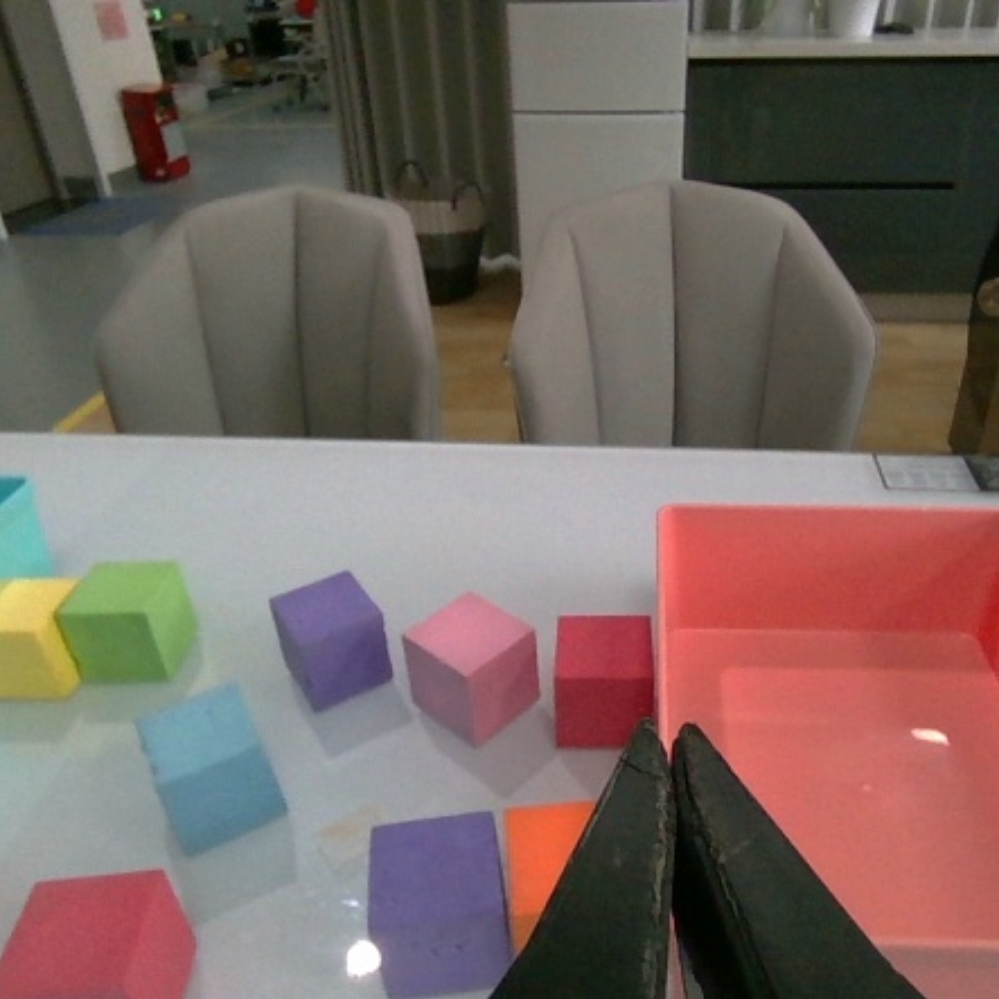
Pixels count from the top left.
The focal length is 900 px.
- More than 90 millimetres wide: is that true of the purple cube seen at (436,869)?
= no
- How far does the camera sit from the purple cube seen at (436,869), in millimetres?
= 424
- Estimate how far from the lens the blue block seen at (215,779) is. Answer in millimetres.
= 489
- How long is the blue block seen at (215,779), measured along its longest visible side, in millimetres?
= 82
